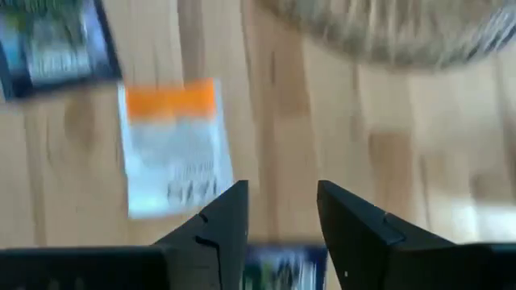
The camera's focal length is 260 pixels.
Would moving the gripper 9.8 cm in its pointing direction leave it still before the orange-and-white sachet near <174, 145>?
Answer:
Nope
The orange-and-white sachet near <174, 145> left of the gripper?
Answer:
Yep
